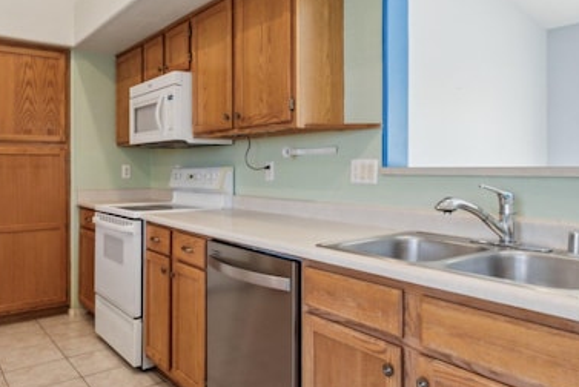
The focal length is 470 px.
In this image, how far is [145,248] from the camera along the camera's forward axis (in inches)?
101

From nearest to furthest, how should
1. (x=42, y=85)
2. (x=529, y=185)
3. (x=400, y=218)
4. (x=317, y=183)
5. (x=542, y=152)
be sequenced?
(x=529, y=185) < (x=400, y=218) < (x=317, y=183) < (x=42, y=85) < (x=542, y=152)

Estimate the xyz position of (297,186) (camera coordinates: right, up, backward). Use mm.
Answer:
(40, 42, -2571)

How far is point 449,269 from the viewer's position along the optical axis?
1.23 meters

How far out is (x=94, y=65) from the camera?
3.68 m

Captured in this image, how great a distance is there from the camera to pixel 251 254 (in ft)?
5.71

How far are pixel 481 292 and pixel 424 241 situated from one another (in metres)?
0.71

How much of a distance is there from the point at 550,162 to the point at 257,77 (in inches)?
133

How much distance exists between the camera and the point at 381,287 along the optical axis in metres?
1.31

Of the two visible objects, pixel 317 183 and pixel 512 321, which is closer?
pixel 512 321

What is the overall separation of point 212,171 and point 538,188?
205 cm

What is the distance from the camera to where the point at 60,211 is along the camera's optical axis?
3.59 meters

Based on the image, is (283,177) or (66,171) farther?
(66,171)

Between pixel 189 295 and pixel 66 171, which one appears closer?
pixel 189 295

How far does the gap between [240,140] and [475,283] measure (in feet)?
6.91

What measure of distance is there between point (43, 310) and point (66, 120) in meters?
1.45

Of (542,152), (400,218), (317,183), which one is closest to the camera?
(400,218)

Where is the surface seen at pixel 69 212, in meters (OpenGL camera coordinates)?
(-1.68, -0.14, -3.60)

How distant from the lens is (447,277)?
3.74ft

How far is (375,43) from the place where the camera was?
2104 mm

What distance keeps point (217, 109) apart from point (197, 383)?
137 cm

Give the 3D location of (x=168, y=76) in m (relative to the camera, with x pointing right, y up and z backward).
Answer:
(-0.73, 0.71, -2.78)

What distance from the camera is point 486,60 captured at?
11.0 ft
